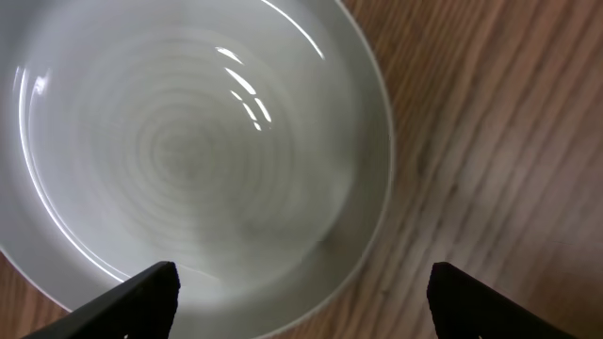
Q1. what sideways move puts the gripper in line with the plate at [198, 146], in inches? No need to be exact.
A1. left by 2 in

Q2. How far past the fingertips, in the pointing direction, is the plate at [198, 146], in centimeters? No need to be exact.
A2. 7 cm

